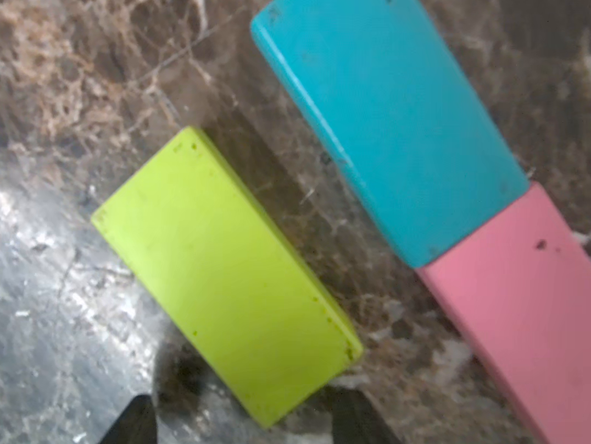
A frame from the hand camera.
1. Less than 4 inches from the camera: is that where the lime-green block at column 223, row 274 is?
Yes
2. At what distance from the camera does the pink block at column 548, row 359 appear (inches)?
About 3.6 inches
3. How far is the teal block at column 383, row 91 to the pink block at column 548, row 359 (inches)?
About 2.6 inches
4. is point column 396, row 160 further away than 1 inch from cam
Yes
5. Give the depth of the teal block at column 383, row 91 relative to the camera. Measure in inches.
About 3.0 inches
